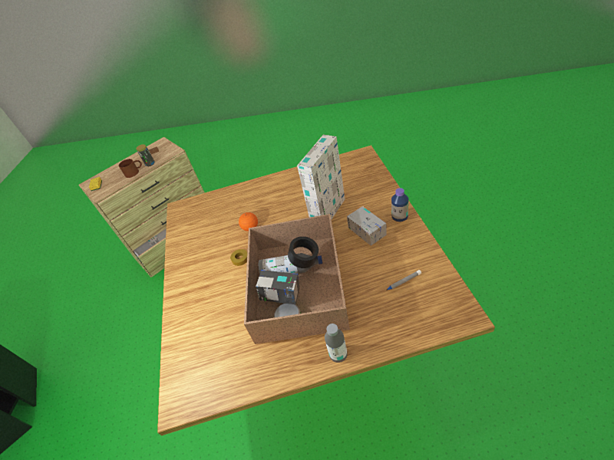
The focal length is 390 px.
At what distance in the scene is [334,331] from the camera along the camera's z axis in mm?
1025

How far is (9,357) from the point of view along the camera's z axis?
2.163m

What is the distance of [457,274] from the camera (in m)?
1.255

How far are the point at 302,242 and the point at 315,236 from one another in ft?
0.413

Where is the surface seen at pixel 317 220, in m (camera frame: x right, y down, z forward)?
(0.037, -0.035, 1.392)

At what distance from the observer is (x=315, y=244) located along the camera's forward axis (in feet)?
4.314

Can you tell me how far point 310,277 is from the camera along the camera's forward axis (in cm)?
134.7

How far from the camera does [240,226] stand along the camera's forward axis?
1538mm

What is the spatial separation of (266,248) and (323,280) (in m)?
0.278

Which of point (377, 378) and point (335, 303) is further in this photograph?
point (377, 378)

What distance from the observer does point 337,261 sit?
122.3cm

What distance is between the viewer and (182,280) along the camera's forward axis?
4.738 ft

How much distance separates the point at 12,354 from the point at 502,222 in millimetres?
3077

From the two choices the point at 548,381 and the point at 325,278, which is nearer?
the point at 325,278

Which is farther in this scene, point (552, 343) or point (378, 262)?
point (552, 343)

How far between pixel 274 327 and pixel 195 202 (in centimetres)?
85.4

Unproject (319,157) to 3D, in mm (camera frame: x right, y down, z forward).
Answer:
(43, -247, 1316)
